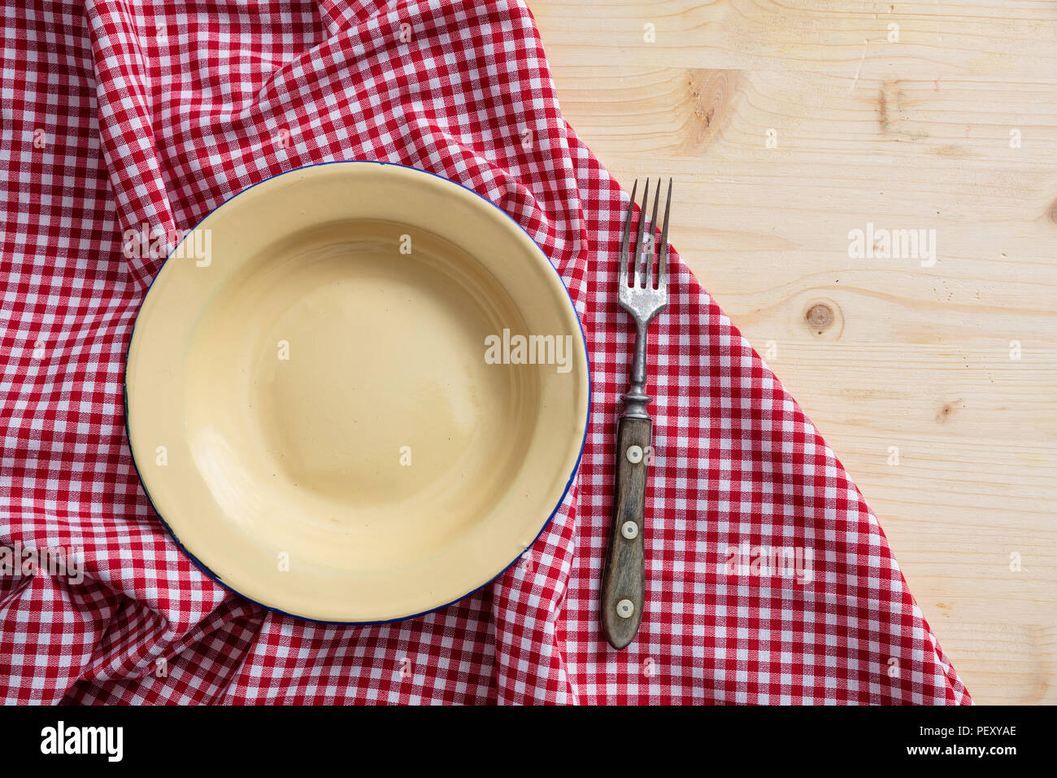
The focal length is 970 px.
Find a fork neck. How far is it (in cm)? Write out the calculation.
Position in the image: (637, 379)
Opposite edges: (635, 417), (641, 322)
Size in pixels = sqrt((641 - 635)**2 + (417 - 322)**2) = 95 px
Actual size ~ 4.2 cm
Depth = focal length * actual size / size in pixels = 970 * 4.2 / 95 = 42.9 cm
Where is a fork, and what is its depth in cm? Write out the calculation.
Position in the image: (635, 429)
Opposite edges: (619, 648), (648, 181)
Size in pixels = sqrt((648 - 619)**2 + (648 - 181)**2) = 468 px
Actual size ~ 20.4 cm
Depth = focal length * actual size / size in pixels = 970 * 20.4 / 468 = 42.3 cm
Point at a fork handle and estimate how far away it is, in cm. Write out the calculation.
Position in the image: (626, 537)
Opposite edges: (619, 647), (634, 418)
Size in pixels = sqrt((634 - 619)**2 + (647 - 418)**2) = 229 px
Actual size ~ 10.0 cm
Depth = focal length * actual size / size in pixels = 970 * 10.0 / 229 = 42.4 cm
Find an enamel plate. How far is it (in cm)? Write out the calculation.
Position in the image: (356, 391)
Opposite edges: (141, 476), (571, 305)
Size in pixels = sqrt((571 - 141)**2 + (476 - 305)**2) = 463 px
Actual size ~ 20.1 cm
Depth = focal length * actual size / size in pixels = 970 * 20.1 / 463 = 42.1 cm
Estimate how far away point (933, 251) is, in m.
0.461
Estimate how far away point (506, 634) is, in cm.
41.6
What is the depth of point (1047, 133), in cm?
46.4
